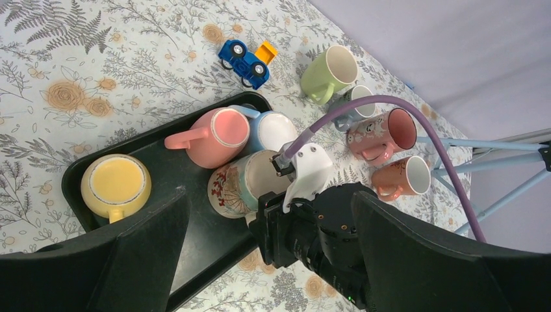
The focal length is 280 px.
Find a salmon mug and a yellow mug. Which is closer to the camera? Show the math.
Salmon mug: at (402, 178), depth ≈ 56.4 cm
Yellow mug: at (115, 183), depth ≈ 30.3 cm
Depths: 30.3 < 56.4
Closer to the camera: yellow mug
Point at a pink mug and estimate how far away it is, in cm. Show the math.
Location: (383, 136)
Edge pixels: (352, 151), (413, 123)
Span in the image = √((413 - 352)² + (151 - 123)²) = 67 px
True span ≈ 13.6 cm
Depth = focal length · true span / span in the image = 280 · 13.6 / 67 = 56.8 cm
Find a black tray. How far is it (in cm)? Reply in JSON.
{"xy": [219, 242], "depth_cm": 45.0}
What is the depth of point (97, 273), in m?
0.071
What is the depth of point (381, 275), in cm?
11.0
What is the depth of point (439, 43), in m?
0.662
